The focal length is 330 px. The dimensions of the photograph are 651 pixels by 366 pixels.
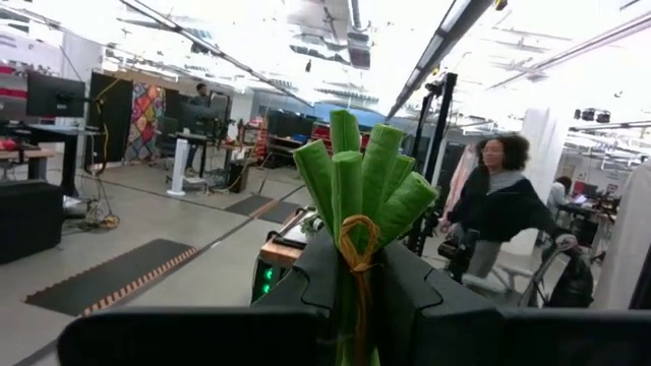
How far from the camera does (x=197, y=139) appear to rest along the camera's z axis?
5748 mm

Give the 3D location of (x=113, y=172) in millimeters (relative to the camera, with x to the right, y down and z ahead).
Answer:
(-3882, -240, 5921)

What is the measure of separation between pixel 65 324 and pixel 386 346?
2.785m

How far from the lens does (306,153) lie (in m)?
0.094

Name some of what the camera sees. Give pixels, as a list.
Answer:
- tan tie (356,239)
- person (504,207)

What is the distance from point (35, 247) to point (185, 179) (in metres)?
2.856

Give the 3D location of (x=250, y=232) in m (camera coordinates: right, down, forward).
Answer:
(-1.020, 0.620, 4.373)

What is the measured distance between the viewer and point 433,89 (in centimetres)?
198.3

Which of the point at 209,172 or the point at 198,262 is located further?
the point at 209,172

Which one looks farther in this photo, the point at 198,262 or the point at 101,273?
the point at 198,262

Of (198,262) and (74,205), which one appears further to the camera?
(74,205)

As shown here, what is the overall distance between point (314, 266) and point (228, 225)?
4627 mm

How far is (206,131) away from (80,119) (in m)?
2.099

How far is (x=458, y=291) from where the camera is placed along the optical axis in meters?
0.065

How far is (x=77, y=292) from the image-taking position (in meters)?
2.459

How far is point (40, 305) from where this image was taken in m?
2.244

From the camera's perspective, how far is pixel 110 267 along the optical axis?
9.440ft

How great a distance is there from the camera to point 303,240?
74.56 inches
